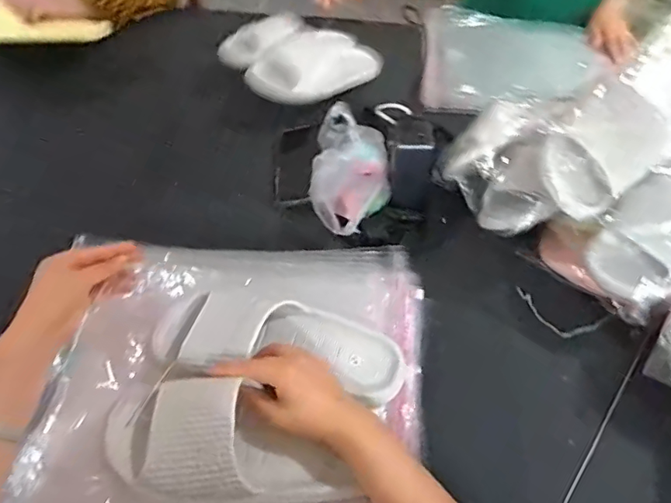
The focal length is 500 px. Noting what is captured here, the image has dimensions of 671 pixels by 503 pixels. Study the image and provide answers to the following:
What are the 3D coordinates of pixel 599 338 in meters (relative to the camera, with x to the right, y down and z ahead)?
(0.322, 0.106, 0.583)

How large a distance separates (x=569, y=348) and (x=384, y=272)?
24.4cm

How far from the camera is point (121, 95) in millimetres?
951

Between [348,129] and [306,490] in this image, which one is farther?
[348,129]

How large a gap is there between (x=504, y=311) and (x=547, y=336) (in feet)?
0.199

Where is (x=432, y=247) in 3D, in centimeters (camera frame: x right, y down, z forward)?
(13.4, -0.6, 67.8)

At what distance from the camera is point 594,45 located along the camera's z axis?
37.63 inches

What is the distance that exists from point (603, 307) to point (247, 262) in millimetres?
452

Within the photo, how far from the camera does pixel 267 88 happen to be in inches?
30.55

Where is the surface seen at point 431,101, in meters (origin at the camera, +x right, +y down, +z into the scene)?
(0.169, -0.263, 0.862)

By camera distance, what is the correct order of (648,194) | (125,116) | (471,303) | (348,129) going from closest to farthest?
(648,194), (471,303), (348,129), (125,116)

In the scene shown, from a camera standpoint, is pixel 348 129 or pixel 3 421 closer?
pixel 3 421

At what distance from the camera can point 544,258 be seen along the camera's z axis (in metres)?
0.634

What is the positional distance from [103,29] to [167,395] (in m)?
0.771

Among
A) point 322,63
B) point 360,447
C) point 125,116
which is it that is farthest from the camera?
point 125,116

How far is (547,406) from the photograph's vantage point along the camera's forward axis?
55.3 cm

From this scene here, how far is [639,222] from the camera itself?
0.524 meters

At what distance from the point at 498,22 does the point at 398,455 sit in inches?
35.72

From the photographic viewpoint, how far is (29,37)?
0.897 m

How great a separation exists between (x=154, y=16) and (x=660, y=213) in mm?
1003

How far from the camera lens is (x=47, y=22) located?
913 mm

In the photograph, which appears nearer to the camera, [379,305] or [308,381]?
[308,381]

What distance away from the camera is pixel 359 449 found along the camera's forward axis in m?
0.459
